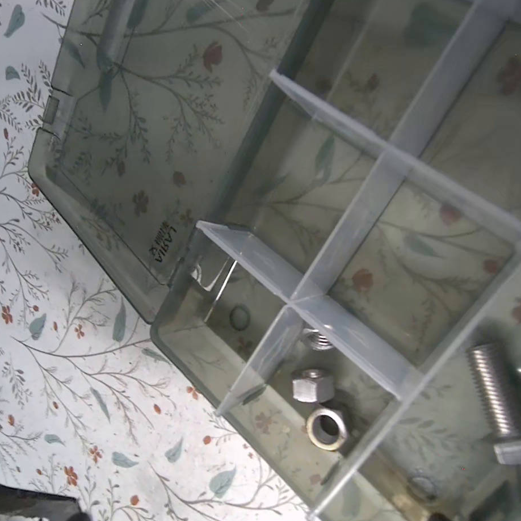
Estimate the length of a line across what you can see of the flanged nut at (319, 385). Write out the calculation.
Actual size ≈ 2.4 cm
Edges: (292, 386), (334, 385)
Size in pixels = sqrt((334 - 292)^2 + (386 - 385)^2) = 42 px
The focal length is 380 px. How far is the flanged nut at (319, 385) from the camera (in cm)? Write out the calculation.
Distance from the camera = focal length * actual size / size in pixels = 380 * 2.4 / 42 = 21.7 cm
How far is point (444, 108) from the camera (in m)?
0.177
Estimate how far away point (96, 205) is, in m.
0.308
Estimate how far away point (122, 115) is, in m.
0.286
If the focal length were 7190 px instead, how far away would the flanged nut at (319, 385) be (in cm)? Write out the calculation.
Distance from the camera = focal length * actual size / size in pixels = 7190 * 2.4 / 42 = 410.9 cm
